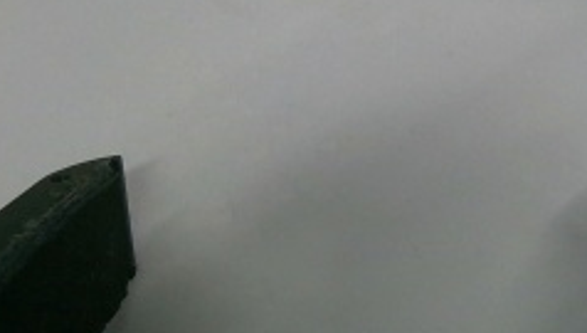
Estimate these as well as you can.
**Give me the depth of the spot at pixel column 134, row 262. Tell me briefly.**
107 mm or so.

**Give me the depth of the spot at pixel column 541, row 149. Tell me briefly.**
109 mm or so.

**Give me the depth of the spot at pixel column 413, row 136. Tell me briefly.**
113 mm or so.

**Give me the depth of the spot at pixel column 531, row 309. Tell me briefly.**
98 mm or so.

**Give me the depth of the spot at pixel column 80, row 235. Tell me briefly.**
76 mm or so.

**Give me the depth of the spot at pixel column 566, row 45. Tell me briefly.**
118 mm or so.

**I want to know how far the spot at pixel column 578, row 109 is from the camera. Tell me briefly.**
Depth: 112 mm.

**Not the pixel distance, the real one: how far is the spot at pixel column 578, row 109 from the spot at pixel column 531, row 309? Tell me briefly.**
About 45 mm.

